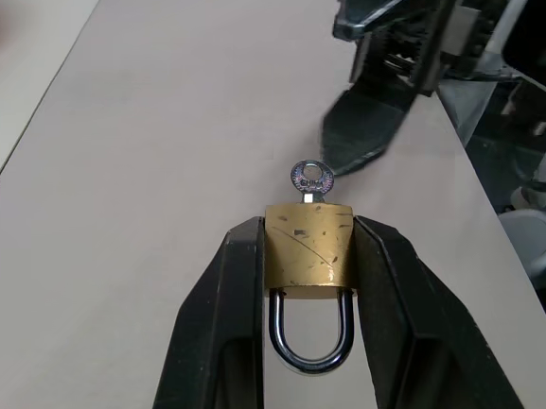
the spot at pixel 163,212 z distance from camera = 26 cm
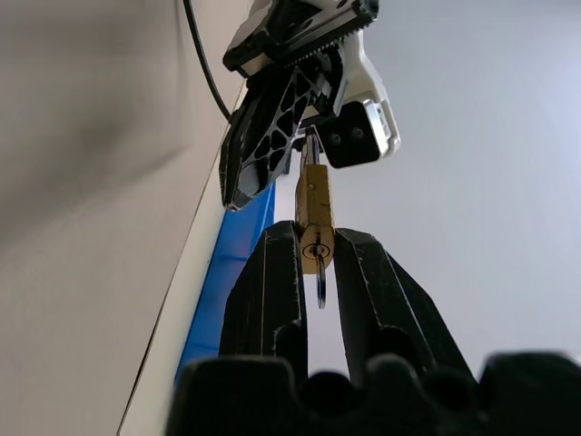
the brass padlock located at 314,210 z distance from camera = 10 cm
